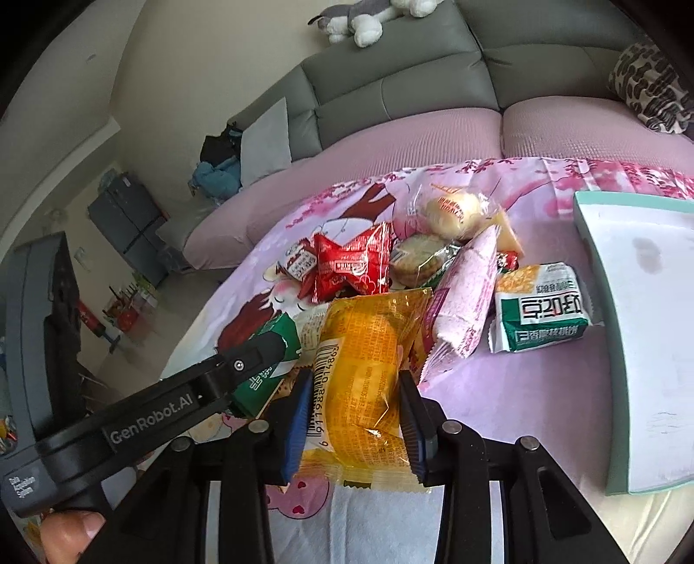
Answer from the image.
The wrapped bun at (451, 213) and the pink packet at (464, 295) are 4.0 inches apart.
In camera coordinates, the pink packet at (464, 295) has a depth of 5.4 inches.
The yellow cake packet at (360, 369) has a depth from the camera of 4.4 inches.
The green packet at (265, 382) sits 5.5 inches from the camera.
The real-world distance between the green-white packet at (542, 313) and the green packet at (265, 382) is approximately 6.5 inches.
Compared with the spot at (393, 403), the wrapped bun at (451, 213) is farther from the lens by 3.9 inches.
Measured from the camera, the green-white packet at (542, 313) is 5.0 inches away.
